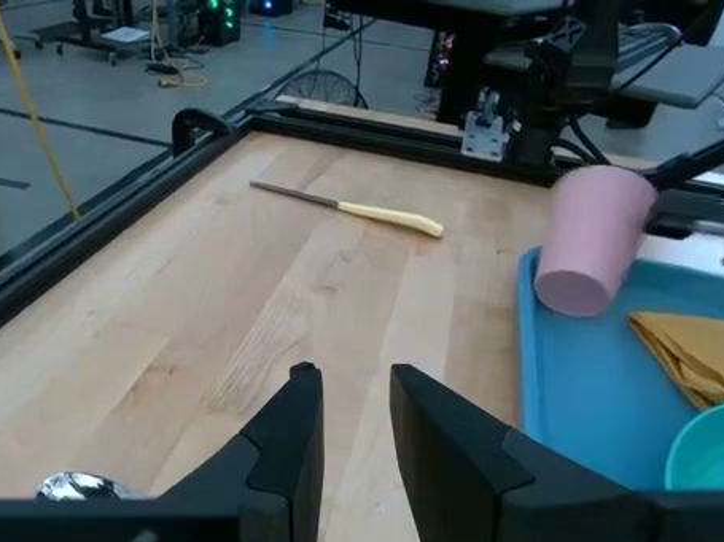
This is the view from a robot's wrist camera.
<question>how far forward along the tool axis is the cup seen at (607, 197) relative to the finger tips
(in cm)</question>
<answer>Roughly 28.8 centimeters</answer>
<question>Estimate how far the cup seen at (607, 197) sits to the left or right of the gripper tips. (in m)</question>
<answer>0.215 meters to the right</answer>
